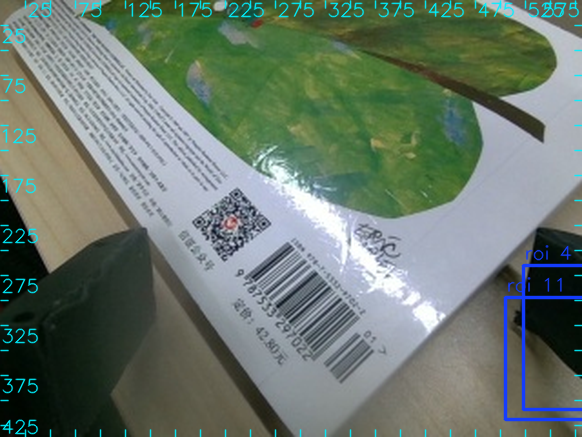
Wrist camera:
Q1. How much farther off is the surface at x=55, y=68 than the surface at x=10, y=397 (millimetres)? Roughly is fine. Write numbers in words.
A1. eighty-eight millimetres

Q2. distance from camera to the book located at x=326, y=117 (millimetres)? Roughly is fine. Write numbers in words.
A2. one hundred fourteen millimetres

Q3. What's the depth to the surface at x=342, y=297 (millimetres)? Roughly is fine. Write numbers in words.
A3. ninety-two millimetres

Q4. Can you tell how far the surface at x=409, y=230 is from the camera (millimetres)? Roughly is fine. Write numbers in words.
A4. ninety-seven millimetres

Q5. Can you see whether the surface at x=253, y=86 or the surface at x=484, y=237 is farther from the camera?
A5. the surface at x=253, y=86

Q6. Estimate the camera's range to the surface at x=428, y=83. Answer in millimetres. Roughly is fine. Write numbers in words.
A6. one hundred sixteen millimetres

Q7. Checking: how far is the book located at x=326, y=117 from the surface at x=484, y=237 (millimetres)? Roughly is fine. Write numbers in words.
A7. fifty-five millimetres

